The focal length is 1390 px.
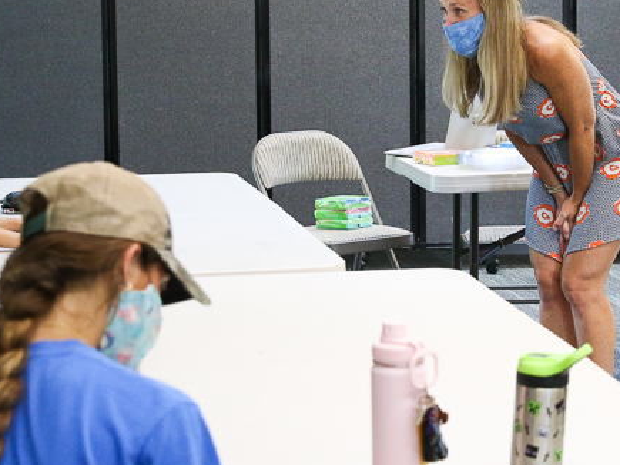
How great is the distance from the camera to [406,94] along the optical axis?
6375 mm

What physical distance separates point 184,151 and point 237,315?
399cm

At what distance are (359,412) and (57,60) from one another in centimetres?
472

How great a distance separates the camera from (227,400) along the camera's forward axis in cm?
196

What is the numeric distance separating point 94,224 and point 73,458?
214mm

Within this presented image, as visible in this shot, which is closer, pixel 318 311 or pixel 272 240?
pixel 318 311

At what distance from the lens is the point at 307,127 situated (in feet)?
20.9

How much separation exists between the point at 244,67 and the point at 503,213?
54.0 inches

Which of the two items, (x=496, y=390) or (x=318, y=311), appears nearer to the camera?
(x=496, y=390)

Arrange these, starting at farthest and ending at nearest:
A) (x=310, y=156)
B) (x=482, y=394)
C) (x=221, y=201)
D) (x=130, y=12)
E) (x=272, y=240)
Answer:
1. (x=130, y=12)
2. (x=310, y=156)
3. (x=221, y=201)
4. (x=272, y=240)
5. (x=482, y=394)

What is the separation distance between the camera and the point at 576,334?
12.4 ft

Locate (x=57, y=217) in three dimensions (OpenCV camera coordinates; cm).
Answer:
(-23, -1, 132)

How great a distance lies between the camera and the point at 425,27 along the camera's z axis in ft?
20.8

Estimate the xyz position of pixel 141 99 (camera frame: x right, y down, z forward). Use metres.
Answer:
(-0.75, -0.60, 6.37)

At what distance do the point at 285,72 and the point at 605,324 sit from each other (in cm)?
298

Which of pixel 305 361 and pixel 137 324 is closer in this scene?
pixel 137 324

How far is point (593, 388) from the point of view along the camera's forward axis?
1958 millimetres

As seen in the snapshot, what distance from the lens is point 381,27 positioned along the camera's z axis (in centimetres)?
634

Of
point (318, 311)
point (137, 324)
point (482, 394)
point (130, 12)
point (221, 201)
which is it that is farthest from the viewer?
point (130, 12)

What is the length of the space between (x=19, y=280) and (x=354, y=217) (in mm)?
3507

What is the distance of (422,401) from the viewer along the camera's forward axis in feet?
4.89

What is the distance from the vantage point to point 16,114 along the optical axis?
6.37 metres

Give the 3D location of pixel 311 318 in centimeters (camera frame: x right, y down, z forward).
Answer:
(0, 15, 243)
